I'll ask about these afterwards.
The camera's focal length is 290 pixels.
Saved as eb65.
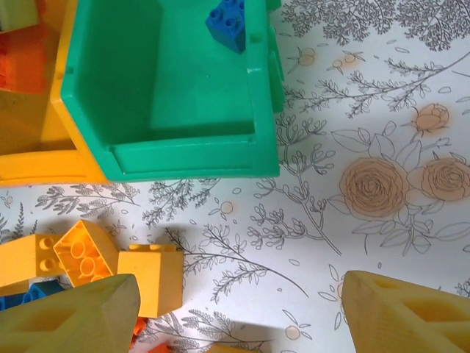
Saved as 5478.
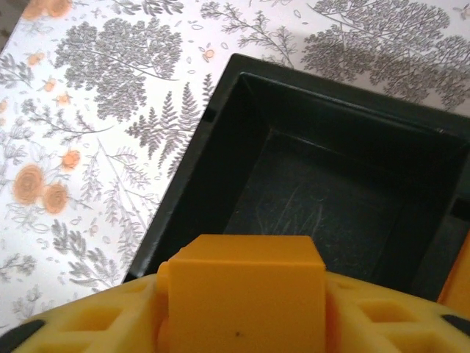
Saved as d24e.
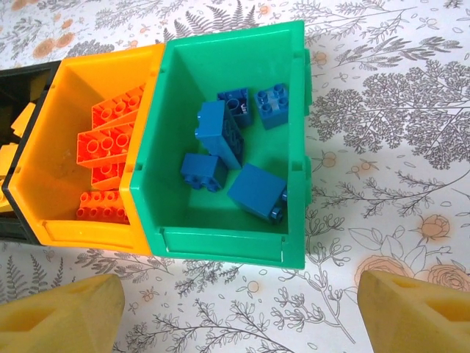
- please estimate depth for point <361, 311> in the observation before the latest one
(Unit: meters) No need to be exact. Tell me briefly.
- Roughly 0.07 m.
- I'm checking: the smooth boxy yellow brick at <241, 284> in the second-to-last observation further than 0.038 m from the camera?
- yep
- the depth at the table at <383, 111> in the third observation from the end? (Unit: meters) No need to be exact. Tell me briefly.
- I'd say 0.19 m.
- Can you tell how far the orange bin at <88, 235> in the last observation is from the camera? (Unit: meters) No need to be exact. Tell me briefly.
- The depth is 0.25 m.
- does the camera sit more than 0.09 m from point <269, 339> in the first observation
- yep
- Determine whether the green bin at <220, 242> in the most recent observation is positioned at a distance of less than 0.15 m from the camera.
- nope
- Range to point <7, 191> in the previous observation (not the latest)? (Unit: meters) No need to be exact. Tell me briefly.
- 0.29 m from the camera.
